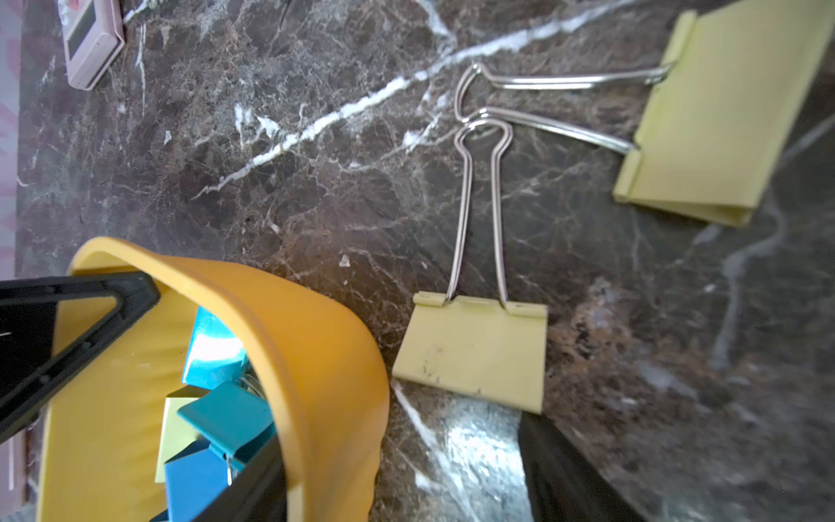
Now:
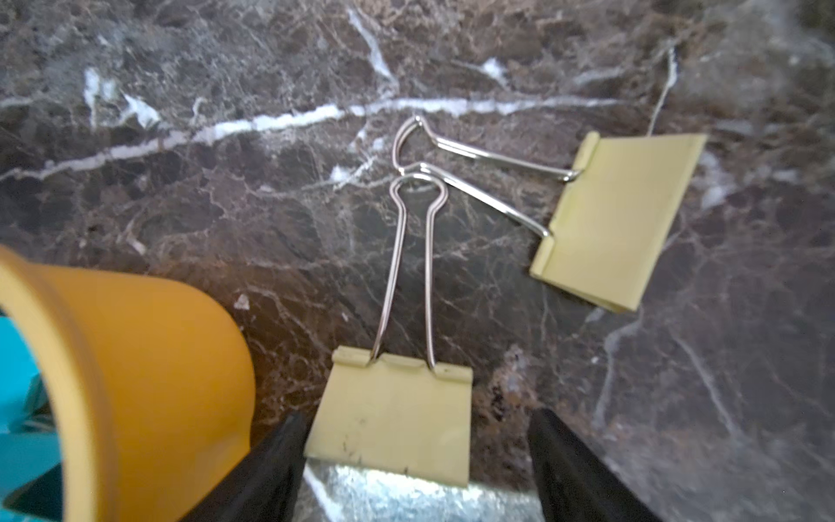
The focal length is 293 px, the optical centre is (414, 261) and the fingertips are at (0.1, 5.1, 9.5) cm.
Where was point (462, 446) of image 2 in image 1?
[535, 374]
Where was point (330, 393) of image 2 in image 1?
[412, 328]
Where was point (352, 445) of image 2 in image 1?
[431, 368]
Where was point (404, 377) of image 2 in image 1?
[477, 314]
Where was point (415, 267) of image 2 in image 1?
[485, 211]
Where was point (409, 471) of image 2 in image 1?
[482, 392]
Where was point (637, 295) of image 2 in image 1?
[757, 188]
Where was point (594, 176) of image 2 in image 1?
[689, 66]
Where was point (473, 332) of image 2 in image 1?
[550, 268]
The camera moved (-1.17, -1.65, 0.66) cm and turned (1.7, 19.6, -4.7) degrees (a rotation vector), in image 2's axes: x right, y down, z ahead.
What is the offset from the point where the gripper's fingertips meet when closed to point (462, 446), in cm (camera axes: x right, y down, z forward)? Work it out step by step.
In image 1: (535, 374)
Lens distortion: small, but non-square pixels can throw off triangulation
Depth ≈ 9.0 cm
Right of the camera ≈ 1.5 cm
Down from the camera ≈ 5.3 cm
Offset = (right, down, depth) - fingertips = (1.5, 5.3, 9.0) - (0.1, 5.1, 9.5) = (1.4, 0.2, -0.5) cm
Between the fingers? yes
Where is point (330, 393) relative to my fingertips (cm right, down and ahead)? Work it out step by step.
In image 1: (412, 328)
Lens distortion: small
With the camera's turn undone = (412, 328) rotated by (-1.7, -19.6, 4.7) degrees = (301, 337)
Parallax in y = 337 - 393 = -56 px
Pixels from centre = 337 - 261 = 76 px
Depth = (focal length * move down - pixels from centre * move ahead) / parallax = (293 * (-1.65) - 76 * 0.66) / (-56) = (-483.45 - 50.16) / (-56) = -533.61 / (-56) = 9.5 cm
Right of the camera ≈ -2.7 cm
Down from the camera ≈ 4.0 cm
Offset = (right, down, depth) - fingertips = (-2.7, 4.0, 9.5) - (0.1, 5.1, 9.5) = (-2.8, -1.1, 0.0) cm
Between the fingers? maybe
